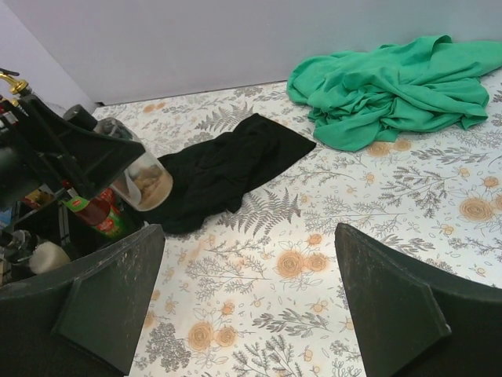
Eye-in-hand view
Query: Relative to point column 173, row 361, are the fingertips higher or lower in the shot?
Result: higher
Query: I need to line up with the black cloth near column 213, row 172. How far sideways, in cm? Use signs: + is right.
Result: -6.7
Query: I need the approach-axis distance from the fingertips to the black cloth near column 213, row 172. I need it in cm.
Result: 30.2
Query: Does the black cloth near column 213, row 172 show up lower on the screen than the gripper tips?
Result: no
